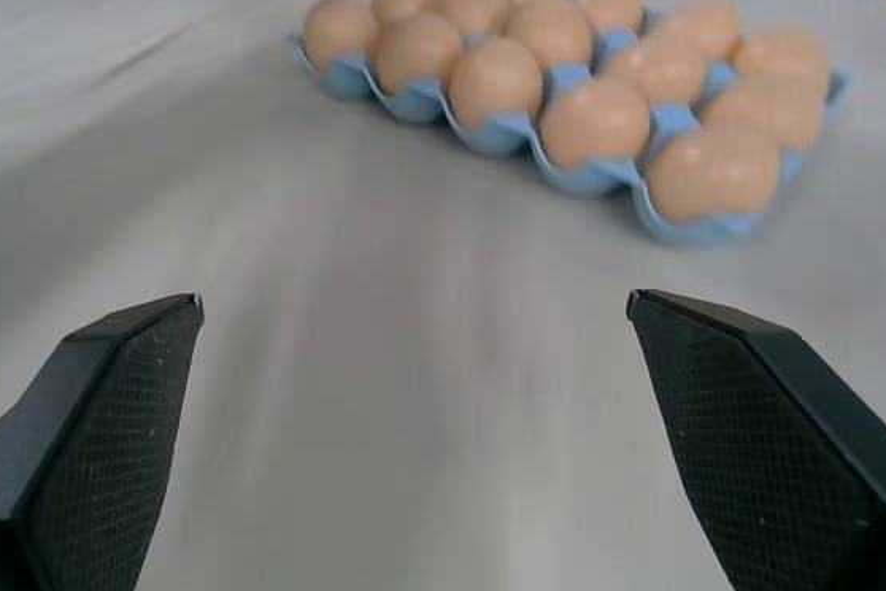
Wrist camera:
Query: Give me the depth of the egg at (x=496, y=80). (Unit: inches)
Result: 10.6 in
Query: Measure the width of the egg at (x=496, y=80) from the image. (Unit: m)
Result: 0.040 m
